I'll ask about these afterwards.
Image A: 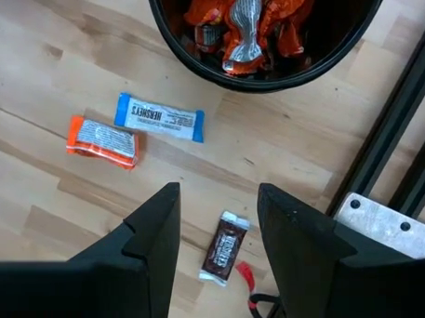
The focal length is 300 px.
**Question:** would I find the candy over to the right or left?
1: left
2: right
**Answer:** 1

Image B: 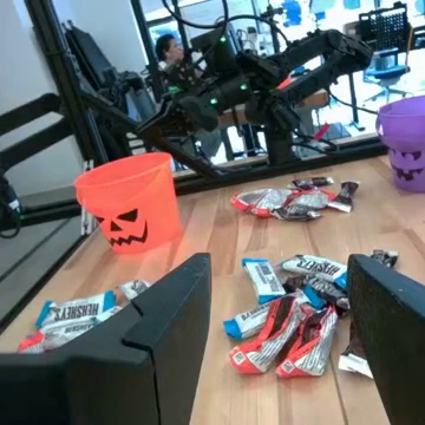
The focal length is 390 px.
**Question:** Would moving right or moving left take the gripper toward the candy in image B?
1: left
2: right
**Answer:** 2

